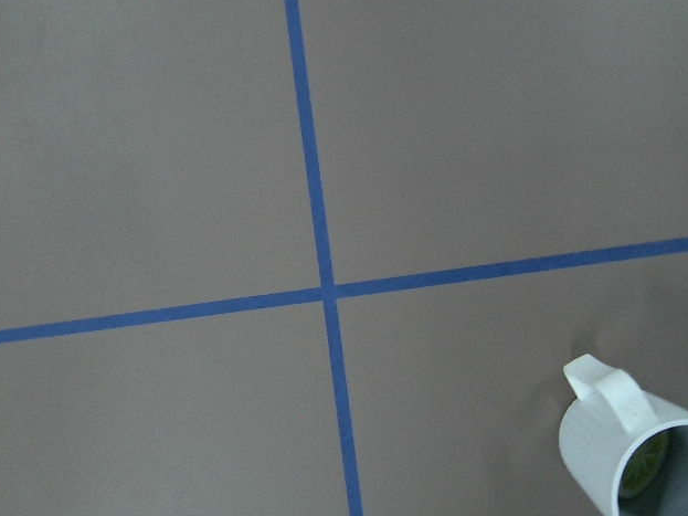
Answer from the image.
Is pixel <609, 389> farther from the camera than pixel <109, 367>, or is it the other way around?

Pixel <109, 367>

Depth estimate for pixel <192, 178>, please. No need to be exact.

15 inches

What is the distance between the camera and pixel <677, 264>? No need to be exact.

14 inches

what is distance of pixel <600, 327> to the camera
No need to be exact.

14 inches

